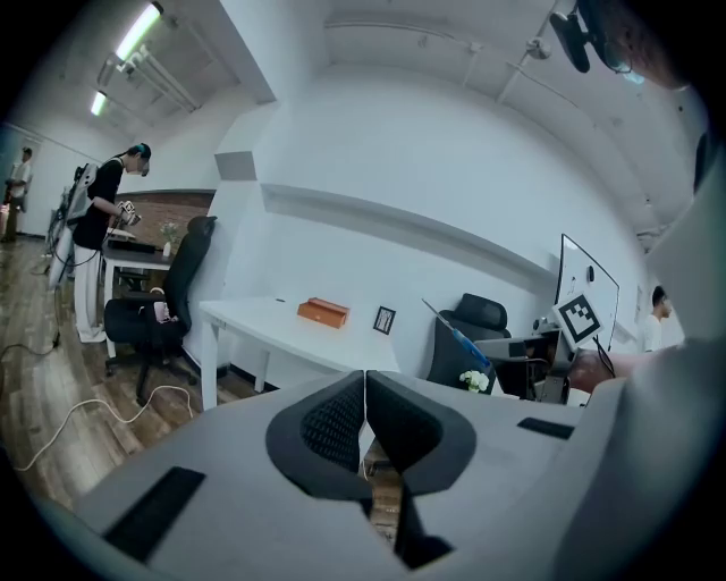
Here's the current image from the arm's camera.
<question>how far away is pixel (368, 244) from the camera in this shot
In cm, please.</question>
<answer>148.6 cm</answer>
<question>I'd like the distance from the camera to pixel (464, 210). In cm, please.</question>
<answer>120.3 cm</answer>
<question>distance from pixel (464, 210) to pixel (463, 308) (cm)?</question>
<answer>82.7 cm</answer>
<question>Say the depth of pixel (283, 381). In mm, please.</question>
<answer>1635 mm</answer>
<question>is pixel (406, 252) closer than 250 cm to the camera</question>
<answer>yes</answer>
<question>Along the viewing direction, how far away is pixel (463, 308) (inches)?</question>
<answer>54.8 in</answer>
